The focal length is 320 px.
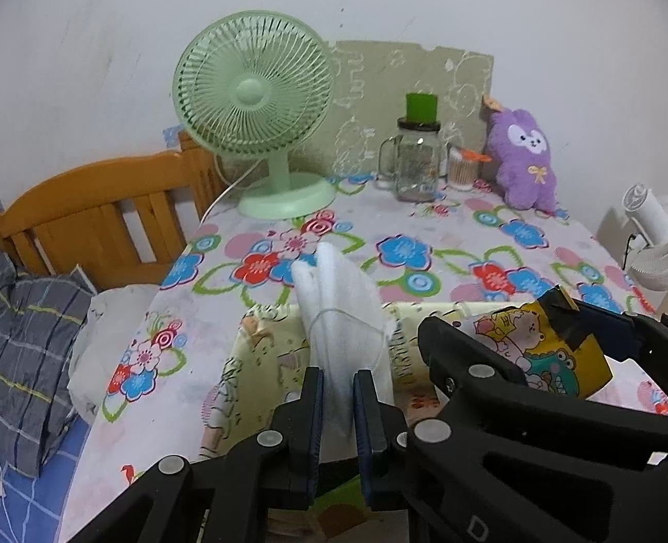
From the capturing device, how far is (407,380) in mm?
216

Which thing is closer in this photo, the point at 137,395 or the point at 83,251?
the point at 137,395

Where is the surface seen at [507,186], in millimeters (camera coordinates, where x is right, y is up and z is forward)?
(325, 164, 524)

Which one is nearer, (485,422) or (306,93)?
(485,422)

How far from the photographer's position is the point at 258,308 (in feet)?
0.64

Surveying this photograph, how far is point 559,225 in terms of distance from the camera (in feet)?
1.56

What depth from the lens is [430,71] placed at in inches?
20.26

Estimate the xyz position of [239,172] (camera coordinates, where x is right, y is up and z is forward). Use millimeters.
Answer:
(-202, 214, 645)

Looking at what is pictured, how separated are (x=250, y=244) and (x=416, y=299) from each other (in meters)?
0.25

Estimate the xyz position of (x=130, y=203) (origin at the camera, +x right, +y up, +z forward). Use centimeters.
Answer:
(-49.1, 17.5, 64.9)

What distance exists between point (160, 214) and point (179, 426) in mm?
576

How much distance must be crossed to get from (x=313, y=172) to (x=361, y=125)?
14.3 centimetres

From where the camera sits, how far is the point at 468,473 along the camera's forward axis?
0.05 metres

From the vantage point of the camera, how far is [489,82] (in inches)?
20.27

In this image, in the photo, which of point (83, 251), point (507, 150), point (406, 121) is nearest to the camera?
point (406, 121)

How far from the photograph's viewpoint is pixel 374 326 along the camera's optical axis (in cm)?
13.6

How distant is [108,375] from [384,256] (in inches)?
16.56

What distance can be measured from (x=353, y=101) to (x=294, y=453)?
24.50 inches

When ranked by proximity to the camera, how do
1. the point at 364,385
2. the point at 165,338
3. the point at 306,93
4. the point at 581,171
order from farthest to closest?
1. the point at 581,171
2. the point at 306,93
3. the point at 165,338
4. the point at 364,385

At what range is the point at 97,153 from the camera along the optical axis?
57.1 cm

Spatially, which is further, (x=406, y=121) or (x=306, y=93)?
(x=406, y=121)

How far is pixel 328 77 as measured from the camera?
36.7 cm

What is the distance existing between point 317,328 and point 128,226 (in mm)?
786
